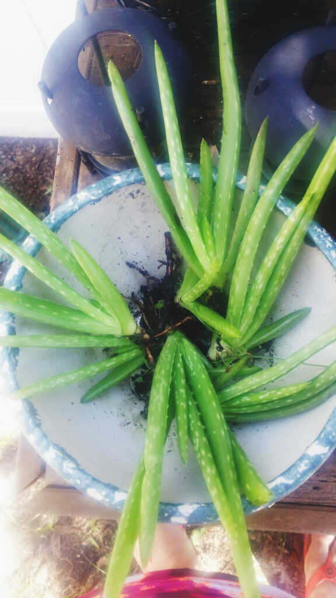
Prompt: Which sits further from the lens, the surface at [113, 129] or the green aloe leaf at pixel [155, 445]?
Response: The surface at [113, 129]

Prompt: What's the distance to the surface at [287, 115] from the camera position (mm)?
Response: ~834 millimeters

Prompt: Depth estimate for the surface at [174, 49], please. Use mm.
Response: ~894 millimeters

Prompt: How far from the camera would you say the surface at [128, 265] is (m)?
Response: ~0.858 meters

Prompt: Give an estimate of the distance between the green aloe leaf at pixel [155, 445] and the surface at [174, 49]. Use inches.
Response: ~23.0 inches

